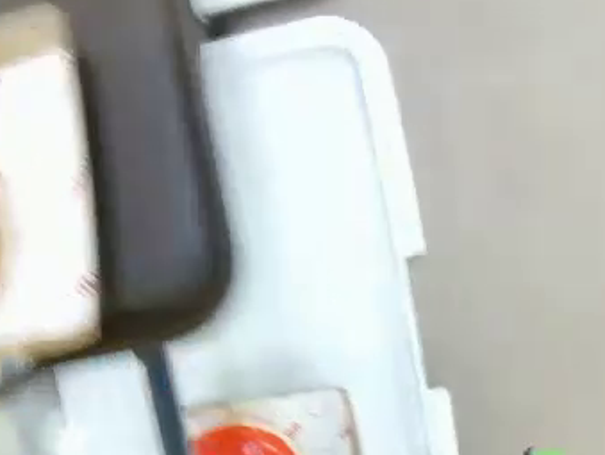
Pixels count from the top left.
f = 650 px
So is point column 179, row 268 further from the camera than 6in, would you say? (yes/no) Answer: Yes.
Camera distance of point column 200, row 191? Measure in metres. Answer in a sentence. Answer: Relative to the camera, point column 200, row 191 sits at a depth of 0.253m.
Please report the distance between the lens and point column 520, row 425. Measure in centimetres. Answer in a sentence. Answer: From the lens, point column 520, row 425 is about 45.4cm away.
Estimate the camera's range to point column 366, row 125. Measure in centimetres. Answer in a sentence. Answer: In this image, the depth of point column 366, row 125 is roughly 45.9cm.
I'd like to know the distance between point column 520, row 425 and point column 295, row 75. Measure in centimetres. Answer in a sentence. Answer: Measured in 3D, the distance from point column 520, row 425 to point column 295, row 75 is 30.9cm.
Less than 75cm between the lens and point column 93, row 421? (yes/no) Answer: Yes.
